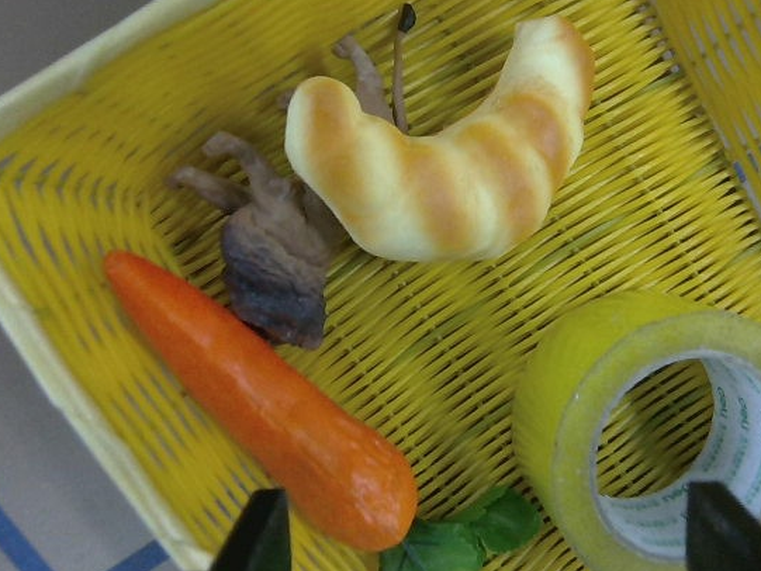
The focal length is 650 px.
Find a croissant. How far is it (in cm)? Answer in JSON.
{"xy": [432, 165], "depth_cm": 21.8}
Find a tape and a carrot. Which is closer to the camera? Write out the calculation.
Tape: pixel (671, 446), depth: about 30.7 cm
Carrot: pixel (265, 405), depth: about 23.2 cm
Compare the depths: 23.2 < 30.7
Closer: carrot
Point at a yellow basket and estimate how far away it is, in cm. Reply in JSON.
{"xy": [68, 346], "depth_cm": 19.9}
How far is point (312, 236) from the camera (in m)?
0.23
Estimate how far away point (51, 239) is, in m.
0.21
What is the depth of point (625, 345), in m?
0.24
